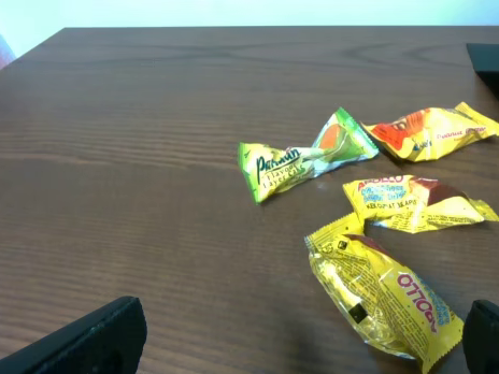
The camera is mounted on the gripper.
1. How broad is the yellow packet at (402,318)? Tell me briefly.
I'd estimate 49 millimetres.
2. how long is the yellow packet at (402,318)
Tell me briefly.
Roughly 104 millimetres at its longest.
